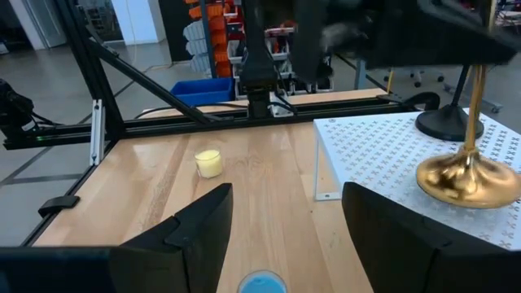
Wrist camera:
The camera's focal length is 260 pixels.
The side-to-side move that centers the gripper on the black holder at pixel <442, 123> is 19.6cm to the right.
In the pointing direction, the distance still to close between the jaws and the black holder at pixel <442, 123> is 19.5cm.
Right now, the brass candlestick at pixel <470, 181> is 17.0cm from the gripper tips.
